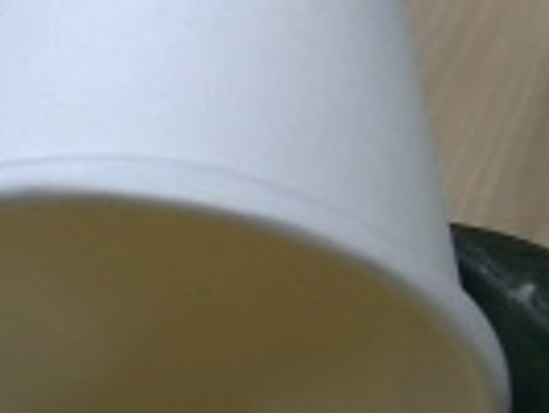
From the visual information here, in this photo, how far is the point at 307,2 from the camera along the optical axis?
81 millimetres

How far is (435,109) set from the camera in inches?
10.73

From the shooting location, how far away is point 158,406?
0.08 meters

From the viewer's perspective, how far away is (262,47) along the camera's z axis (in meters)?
0.07

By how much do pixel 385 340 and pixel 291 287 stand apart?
1.0 cm

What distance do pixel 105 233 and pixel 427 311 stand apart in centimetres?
2.4

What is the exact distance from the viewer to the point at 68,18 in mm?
72

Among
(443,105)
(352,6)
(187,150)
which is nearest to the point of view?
(187,150)

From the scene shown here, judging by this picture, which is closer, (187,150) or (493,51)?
(187,150)

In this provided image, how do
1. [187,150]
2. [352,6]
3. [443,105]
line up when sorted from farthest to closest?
[443,105] > [352,6] > [187,150]

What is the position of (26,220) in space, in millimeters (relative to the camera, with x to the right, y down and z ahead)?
(-17, 1, 62)

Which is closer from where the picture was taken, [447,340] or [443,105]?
[447,340]

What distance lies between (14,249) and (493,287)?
4.3cm

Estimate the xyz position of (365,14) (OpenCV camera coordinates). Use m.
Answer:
(0.008, -0.018, 0.087)

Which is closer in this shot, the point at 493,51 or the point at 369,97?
the point at 369,97

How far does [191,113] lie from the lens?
0.07 metres

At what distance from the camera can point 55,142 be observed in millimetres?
62

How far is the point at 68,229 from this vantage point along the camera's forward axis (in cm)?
6.3

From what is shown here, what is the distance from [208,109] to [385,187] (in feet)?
0.05

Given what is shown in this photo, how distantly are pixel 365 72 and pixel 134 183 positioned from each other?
0.092 ft

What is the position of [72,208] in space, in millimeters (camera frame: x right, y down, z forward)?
(-14, 0, 60)

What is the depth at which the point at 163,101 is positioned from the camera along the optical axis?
6.5 cm
